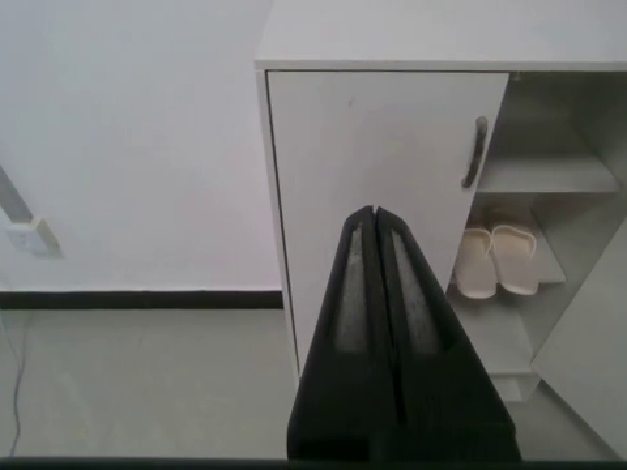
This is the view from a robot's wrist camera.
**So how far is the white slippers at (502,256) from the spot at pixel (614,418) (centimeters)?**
31.1 cm

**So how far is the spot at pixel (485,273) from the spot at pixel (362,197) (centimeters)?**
32.7 cm

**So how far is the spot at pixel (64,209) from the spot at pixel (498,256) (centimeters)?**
81.8 cm

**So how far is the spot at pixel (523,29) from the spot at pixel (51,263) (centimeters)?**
99.4 cm

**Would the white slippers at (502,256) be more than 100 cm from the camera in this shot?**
no

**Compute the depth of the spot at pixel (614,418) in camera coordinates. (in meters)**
0.653 m

